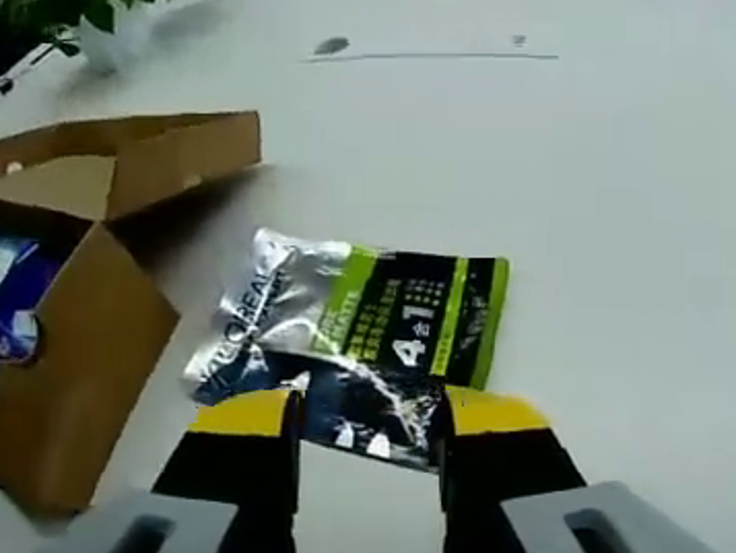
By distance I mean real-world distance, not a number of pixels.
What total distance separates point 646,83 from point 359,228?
0.29 metres

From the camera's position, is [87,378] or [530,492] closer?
[530,492]

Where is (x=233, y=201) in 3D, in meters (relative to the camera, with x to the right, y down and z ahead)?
(-0.103, -0.056, 0.319)

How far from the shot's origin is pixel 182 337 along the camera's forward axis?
25.4 centimetres

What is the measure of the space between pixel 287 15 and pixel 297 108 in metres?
0.30

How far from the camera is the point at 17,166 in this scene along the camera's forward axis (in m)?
0.35

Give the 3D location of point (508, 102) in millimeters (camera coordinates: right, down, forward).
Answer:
(116, -140, 323)

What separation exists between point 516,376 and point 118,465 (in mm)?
223

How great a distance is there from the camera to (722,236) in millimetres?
207

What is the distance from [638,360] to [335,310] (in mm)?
164

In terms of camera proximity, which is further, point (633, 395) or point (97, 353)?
point (97, 353)

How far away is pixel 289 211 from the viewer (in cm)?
30.0

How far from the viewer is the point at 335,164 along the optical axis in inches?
12.55

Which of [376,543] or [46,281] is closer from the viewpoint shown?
[376,543]

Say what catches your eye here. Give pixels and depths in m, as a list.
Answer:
- green-and-silver foil pouch [359,333]: 0.229 m
- white table [693,188]: 0.232 m

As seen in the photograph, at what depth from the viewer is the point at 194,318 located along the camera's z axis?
0.26 m

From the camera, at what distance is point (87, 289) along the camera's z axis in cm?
19.0

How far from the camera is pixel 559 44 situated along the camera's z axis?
363mm
